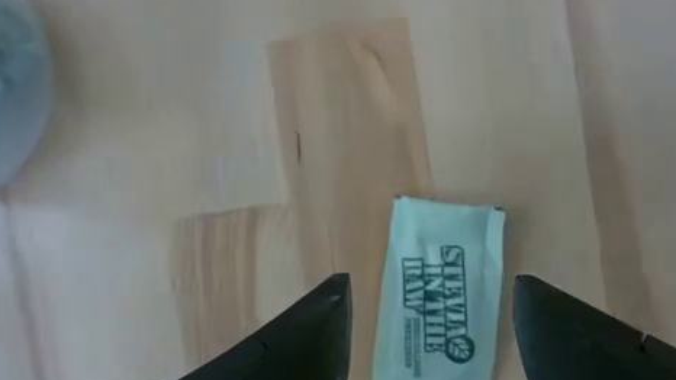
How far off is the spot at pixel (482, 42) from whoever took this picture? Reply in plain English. Somewhere near 0.131 meters.
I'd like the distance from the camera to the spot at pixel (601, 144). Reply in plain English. Estimated at 0.123 meters.
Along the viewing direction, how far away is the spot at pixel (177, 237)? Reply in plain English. Its depth is about 0.155 meters.
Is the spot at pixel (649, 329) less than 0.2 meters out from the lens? yes
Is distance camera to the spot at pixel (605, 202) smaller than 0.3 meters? yes
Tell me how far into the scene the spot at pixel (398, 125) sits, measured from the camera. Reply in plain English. Approximately 0.138 meters.
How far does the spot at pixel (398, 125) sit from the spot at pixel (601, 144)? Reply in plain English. About 0.057 meters, straight-line.
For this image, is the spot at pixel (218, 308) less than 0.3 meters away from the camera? yes
